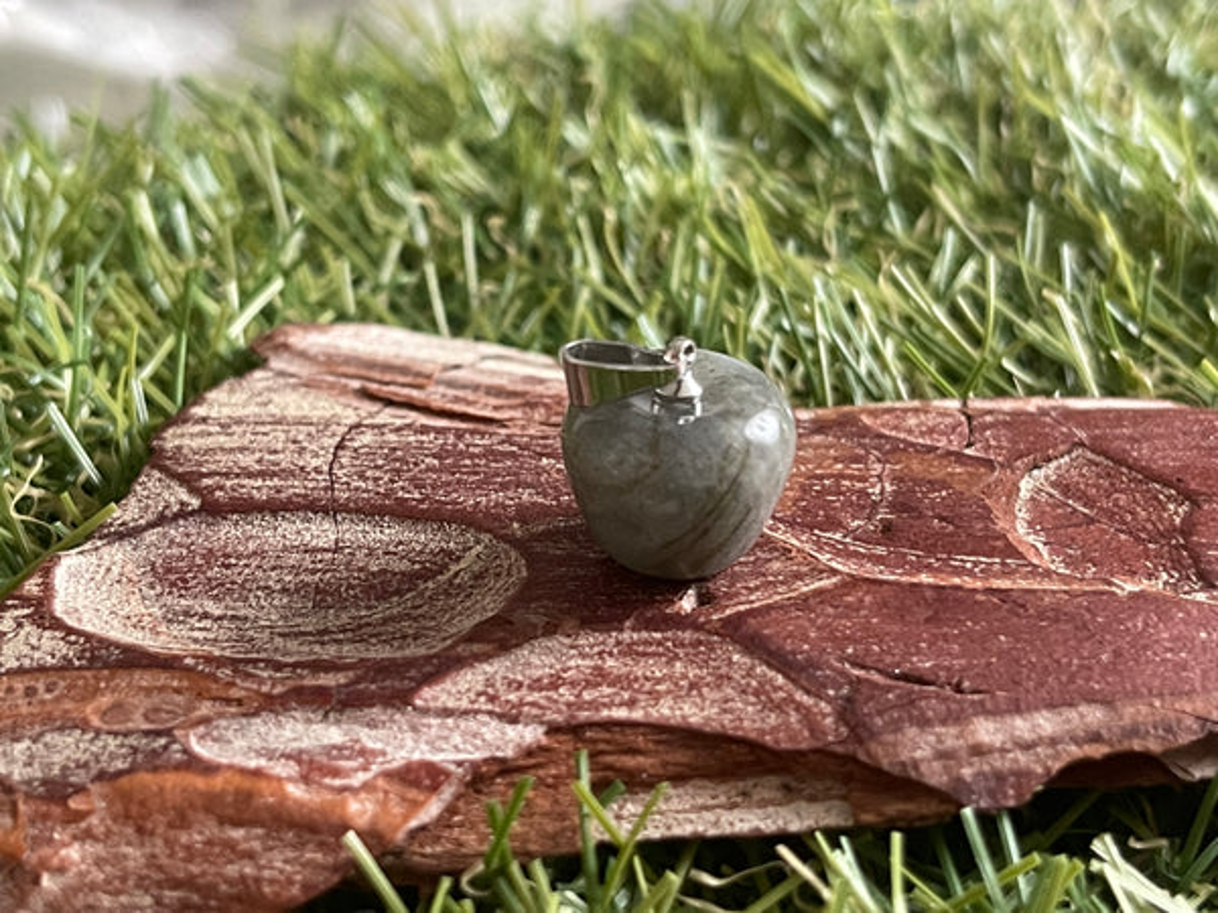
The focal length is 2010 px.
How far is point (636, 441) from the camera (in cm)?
17.3
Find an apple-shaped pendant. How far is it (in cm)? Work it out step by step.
Location: (672, 453)
Edge pixels: (589, 339), (743, 552)
Size in the image = sqrt((743 - 589)^2 + (552 - 339)^2) = 263 px
Actual size: about 2.3 cm
Depth = focal length * actual size / size in the image = 2010 * 2.3 / 263 = 17.6 cm
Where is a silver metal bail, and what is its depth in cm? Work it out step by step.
Location: (612, 370)
Edge pixels: (563, 372), (679, 370)
Size in the image = sqrt((679 - 563)^2 + (372 - 370)^2) = 116 px
Actual size: about 1.0 cm
Depth = focal length * actual size / size in the image = 2010 * 1.0 / 116 = 17.3 cm
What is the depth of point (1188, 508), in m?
0.190
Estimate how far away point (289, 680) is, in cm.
16.9
